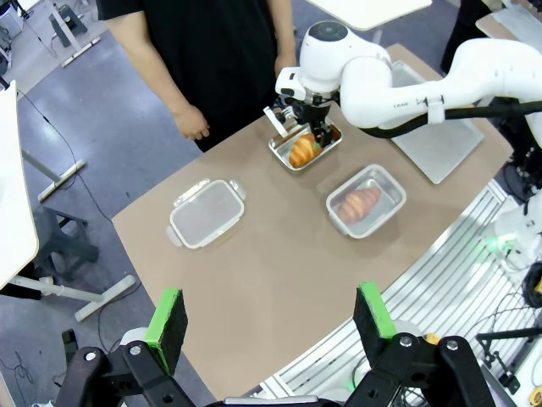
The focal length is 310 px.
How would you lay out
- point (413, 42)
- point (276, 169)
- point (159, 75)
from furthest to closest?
point (413, 42)
point (276, 169)
point (159, 75)

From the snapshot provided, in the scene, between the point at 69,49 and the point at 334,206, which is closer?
the point at 334,206

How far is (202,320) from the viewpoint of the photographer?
2.317 feet

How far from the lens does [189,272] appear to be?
2.461ft

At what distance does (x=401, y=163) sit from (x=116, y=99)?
87.51 inches

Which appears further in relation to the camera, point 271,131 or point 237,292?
point 271,131

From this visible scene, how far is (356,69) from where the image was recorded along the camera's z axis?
483 millimetres

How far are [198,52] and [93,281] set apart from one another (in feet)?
5.208

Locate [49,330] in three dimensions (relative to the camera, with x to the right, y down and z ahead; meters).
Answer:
(-1.472, 0.812, 1.551)

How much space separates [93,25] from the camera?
245.9cm

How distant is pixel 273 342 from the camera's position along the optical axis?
67.9 centimetres

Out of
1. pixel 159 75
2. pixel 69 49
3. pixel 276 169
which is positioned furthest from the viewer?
pixel 69 49

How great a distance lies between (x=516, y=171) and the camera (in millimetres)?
1755

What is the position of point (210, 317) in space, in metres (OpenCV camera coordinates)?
(-0.147, 0.267, 0.708)

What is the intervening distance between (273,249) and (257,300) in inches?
5.19

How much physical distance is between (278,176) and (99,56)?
268.6 cm

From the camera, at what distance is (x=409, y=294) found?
0.820 metres

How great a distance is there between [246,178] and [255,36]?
0.392 m

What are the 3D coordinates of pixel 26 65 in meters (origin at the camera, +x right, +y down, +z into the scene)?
(-2.514, -1.464, 2.185)

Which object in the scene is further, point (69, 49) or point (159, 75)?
point (69, 49)

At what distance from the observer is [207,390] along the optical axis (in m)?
1.410

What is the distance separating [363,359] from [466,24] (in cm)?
208.8

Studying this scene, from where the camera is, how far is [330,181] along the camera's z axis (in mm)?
817
